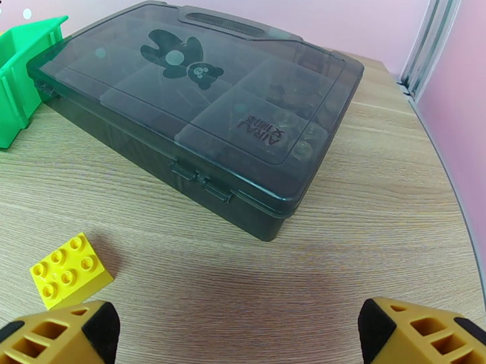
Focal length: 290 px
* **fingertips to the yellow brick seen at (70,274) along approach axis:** 3.9 centimeters
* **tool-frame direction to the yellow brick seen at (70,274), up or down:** down
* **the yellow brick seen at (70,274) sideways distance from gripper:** 9.7 centimeters to the left
